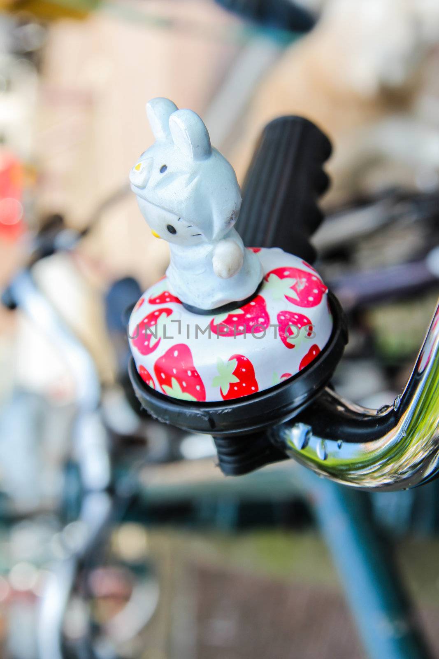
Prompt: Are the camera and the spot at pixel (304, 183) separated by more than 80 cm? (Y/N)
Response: N.

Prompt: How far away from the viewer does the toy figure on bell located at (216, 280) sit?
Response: 23.5 cm.

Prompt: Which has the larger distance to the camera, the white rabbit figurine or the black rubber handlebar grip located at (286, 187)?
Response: The black rubber handlebar grip.

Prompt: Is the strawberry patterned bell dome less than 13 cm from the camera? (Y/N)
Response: N.

